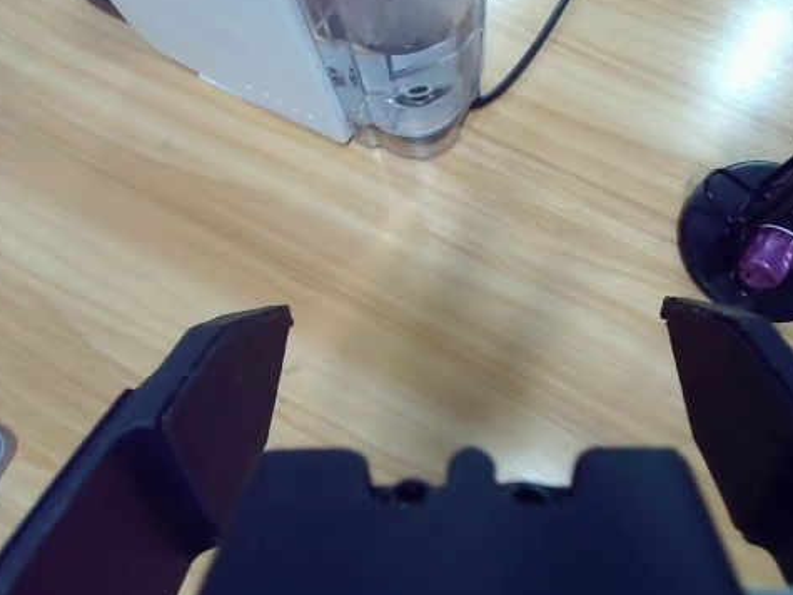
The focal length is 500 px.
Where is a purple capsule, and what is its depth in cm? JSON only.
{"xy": [768, 254], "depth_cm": 28.5}
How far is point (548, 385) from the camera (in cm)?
31.5
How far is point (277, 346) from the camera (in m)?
0.112
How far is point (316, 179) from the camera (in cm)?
34.5
